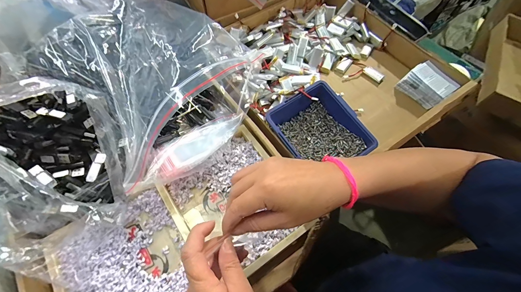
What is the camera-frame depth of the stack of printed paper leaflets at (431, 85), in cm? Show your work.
Opposite edges: (409, 70), (445, 98)
Physical size parallel to the image plane ≈ 8.3 cm
Size in pixels = √((445 - 409)² + (98 - 70)²) = 46 px
Focal length ≈ 250 px
Distance from the camera = focal length × physical size / size in pixels = 250 × 8.3 / 46 = 45.1 cm
